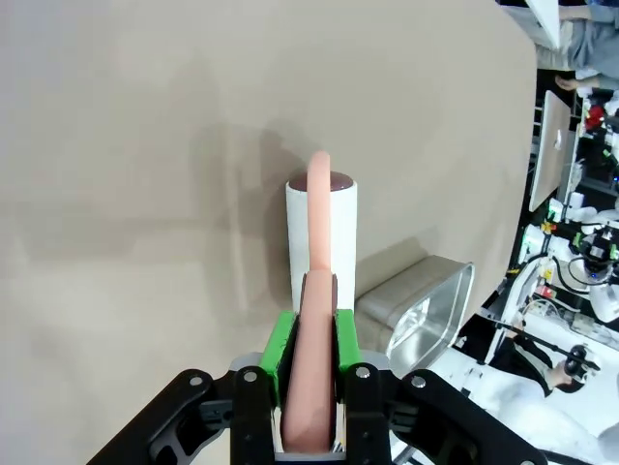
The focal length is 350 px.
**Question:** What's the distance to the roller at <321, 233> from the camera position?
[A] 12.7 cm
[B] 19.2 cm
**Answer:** [B] 19.2 cm

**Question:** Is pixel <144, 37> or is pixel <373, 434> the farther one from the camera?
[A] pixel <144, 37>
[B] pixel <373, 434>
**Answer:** [A] pixel <144, 37>

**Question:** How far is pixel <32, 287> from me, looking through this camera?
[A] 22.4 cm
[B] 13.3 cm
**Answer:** [B] 13.3 cm

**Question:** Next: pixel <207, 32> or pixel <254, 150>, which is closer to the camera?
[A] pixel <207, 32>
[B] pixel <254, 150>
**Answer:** [A] pixel <207, 32>

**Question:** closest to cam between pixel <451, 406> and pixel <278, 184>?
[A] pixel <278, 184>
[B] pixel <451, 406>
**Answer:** [B] pixel <451, 406>

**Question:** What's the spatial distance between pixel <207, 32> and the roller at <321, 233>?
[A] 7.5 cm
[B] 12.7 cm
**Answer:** [B] 12.7 cm

